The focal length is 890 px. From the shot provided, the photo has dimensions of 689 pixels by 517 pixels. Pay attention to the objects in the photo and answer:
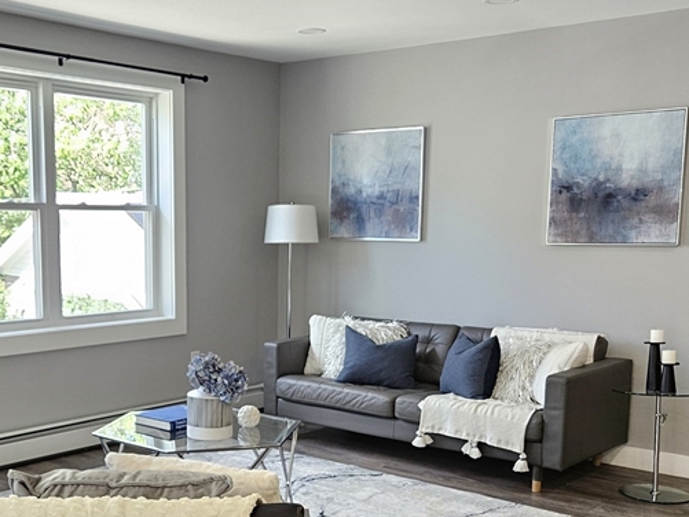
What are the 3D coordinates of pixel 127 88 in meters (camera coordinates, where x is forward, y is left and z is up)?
(5.72, 1.40, 1.08)

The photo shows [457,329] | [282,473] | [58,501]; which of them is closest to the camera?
[58,501]

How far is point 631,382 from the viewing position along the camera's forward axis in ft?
17.4

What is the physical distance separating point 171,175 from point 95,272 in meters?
0.84

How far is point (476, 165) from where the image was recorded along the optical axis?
5.89 m

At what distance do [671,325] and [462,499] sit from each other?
1618mm

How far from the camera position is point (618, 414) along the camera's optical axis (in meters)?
5.14

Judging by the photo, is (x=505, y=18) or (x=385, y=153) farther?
(x=385, y=153)

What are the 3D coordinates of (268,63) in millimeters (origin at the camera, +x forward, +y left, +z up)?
(6695, 573, 1412)

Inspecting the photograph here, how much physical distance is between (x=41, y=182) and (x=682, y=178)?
3.61 meters

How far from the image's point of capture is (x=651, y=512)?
14.8ft

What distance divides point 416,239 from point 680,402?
1.92 metres

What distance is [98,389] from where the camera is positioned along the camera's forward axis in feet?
17.8

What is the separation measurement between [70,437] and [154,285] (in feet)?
4.10

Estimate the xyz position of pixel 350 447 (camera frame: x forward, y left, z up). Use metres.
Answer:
(5.55, -0.03, -1.19)

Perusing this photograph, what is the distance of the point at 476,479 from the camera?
4.97 meters

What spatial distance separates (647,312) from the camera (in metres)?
5.29

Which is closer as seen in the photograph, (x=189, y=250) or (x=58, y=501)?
(x=58, y=501)

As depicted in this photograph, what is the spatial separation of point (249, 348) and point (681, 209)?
3027 mm

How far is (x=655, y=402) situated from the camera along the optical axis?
5214mm

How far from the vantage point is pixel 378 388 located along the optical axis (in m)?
5.41

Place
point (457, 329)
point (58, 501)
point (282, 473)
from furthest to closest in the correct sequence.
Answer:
point (457, 329) → point (282, 473) → point (58, 501)
